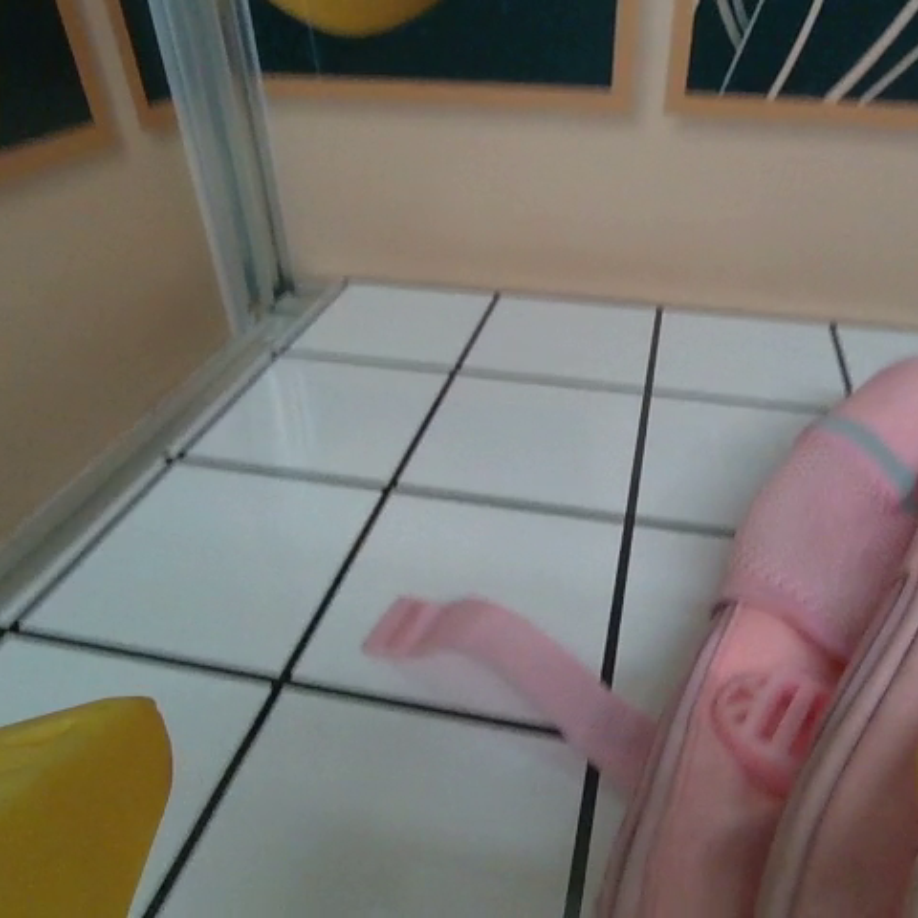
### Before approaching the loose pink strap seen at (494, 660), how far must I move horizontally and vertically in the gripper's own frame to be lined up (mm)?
You'd move 13 millimetres to the left and 92 millimetres down.

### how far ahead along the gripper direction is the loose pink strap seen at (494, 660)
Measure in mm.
Something like 120 millimetres.

